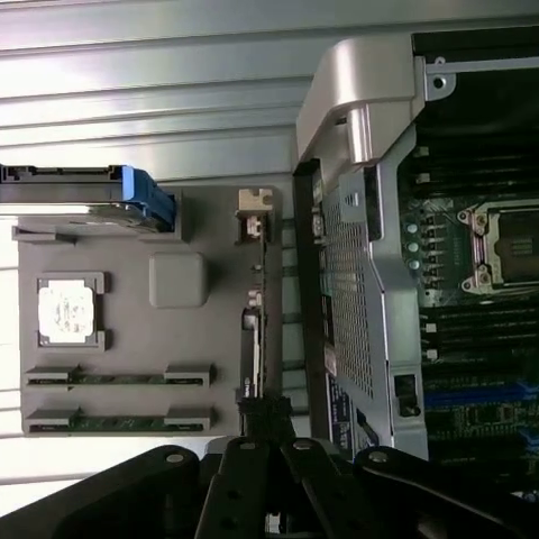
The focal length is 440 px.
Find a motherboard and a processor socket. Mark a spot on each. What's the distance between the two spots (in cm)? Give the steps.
Motherboard: at (503, 212), depth ≈ 35.2 cm
Processor socket: at (522, 238), depth ≈ 35.3 cm
Offset across the image ≈ 2.6 cm
Depth offset = 35.3 − 35.2 = 0.1 cm
Total distance = √(offset across the image² + depth offset²) = √(2.6² + 0.1²) = 2.6 cm
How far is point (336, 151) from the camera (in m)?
0.31
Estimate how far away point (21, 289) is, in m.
0.36
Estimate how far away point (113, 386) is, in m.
0.36
